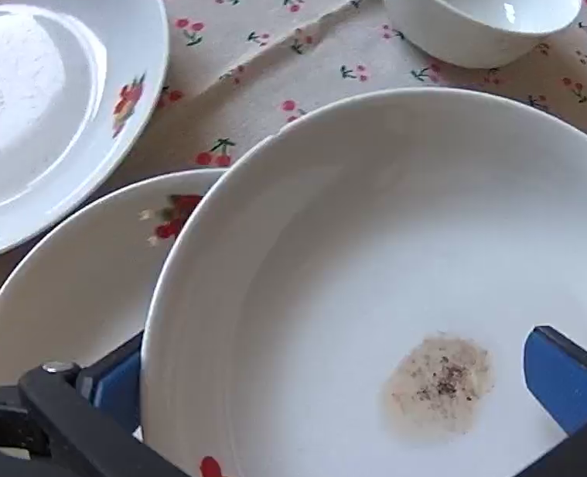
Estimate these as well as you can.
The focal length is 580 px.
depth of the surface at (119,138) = 204 millimetres
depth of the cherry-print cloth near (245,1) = 274 millimetres
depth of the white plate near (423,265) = 165 millimetres
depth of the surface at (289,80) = 256 millimetres
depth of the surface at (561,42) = 299 millimetres
